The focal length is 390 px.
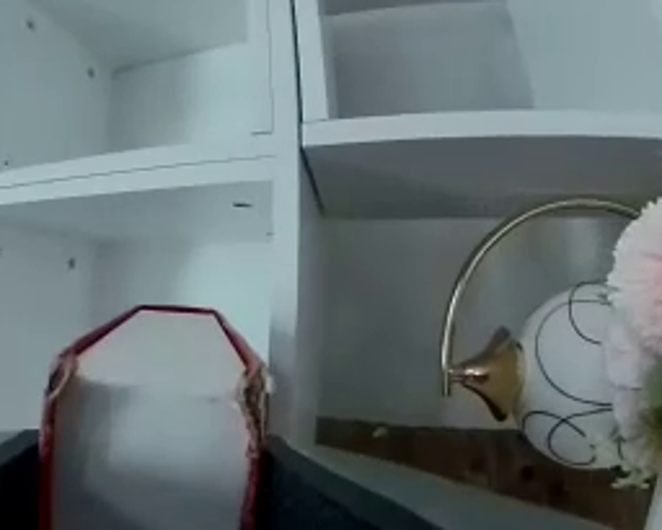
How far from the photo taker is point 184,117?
496mm

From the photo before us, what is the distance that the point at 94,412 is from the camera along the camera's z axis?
6.9cm

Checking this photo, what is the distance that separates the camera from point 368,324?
468 mm

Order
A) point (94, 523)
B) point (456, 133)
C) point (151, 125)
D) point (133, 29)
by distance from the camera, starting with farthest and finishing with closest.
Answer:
point (151, 125), point (133, 29), point (456, 133), point (94, 523)

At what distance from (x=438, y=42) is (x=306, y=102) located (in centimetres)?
35.3

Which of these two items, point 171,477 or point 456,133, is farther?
point 456,133

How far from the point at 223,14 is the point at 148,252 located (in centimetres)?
32.8

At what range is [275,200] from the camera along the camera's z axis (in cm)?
23.2

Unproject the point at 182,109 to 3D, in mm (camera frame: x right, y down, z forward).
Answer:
(-193, -221, 497)

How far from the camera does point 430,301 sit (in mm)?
462

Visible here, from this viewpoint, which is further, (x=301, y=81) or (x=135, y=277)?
(x=135, y=277)

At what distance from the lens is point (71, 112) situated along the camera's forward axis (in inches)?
16.29

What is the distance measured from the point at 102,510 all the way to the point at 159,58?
60.3 cm

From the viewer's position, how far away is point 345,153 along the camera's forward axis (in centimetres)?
24.9

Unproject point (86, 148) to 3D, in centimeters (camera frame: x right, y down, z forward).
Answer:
(-32.1, -16.6, 44.7)

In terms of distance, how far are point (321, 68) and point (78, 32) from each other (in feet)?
1.336

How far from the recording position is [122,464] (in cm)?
6.9

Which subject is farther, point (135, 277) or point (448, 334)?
point (135, 277)

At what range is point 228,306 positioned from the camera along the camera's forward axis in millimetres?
462

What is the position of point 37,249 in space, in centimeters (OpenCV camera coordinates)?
(-33.1, -1.7, 36.2)

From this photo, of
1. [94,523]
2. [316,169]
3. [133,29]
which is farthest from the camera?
[133,29]

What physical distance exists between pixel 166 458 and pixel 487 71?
0.552 metres

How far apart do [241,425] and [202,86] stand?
53.0 cm
